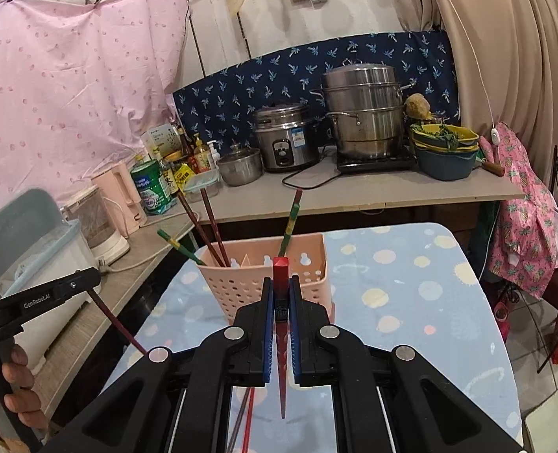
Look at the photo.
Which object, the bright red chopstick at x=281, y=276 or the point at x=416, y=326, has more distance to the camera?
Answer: point at x=416, y=326
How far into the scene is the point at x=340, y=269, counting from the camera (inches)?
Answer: 18.6
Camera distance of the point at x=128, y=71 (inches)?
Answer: 31.7
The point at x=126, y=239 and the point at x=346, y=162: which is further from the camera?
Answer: point at x=346, y=162
